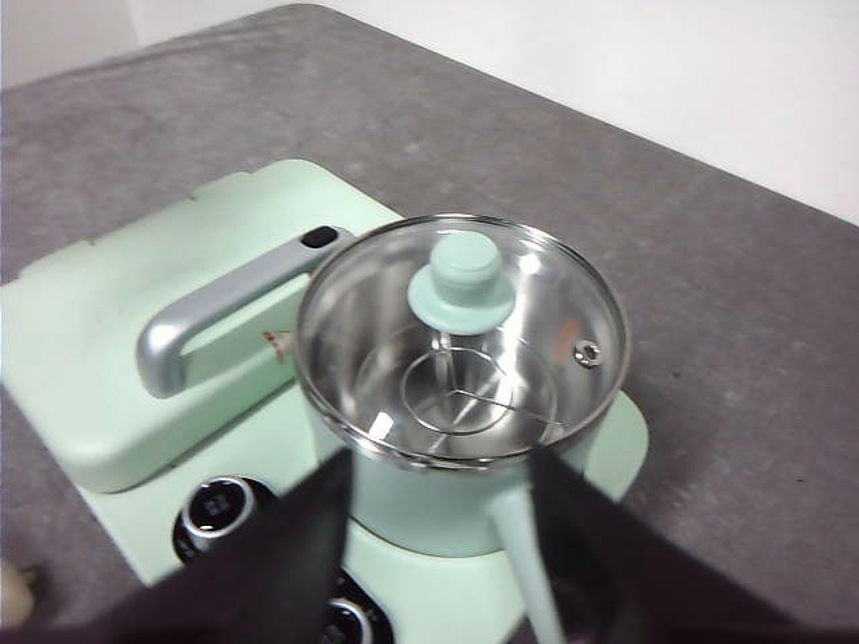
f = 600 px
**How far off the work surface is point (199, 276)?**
8.7 cm.

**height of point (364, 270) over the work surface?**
13.0 cm.

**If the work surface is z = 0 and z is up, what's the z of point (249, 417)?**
5.5 cm.

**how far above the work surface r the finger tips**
23.9 cm.

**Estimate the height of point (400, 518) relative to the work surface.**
8.6 cm.

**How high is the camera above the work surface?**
34.9 cm.

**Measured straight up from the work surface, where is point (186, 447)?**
6.2 cm.

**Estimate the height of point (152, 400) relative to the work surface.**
8.8 cm.

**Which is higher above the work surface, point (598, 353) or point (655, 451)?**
Point (598, 353).

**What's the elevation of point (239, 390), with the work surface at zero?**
7.4 cm.

